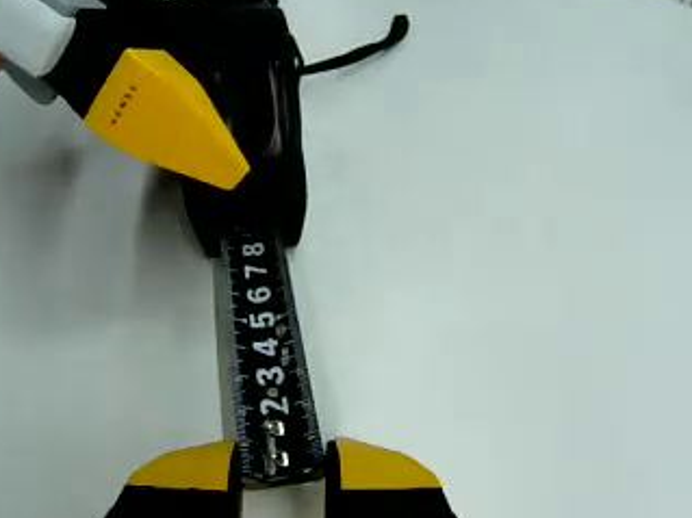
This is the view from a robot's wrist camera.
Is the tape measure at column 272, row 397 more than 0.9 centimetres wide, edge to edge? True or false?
true
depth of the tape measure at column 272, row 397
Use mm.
118 millimetres
